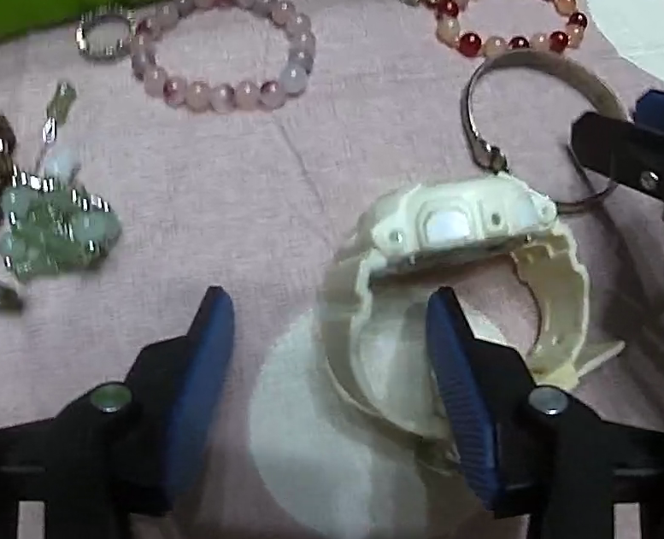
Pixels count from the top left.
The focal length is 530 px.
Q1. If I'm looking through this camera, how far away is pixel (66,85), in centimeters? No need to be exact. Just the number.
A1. 14

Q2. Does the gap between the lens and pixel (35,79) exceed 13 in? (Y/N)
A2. N

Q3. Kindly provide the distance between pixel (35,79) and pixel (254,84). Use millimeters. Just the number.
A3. 74

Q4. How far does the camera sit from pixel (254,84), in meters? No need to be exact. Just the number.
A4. 0.15

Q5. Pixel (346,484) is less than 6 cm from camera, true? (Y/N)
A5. N

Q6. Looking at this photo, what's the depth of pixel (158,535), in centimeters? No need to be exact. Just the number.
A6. 11

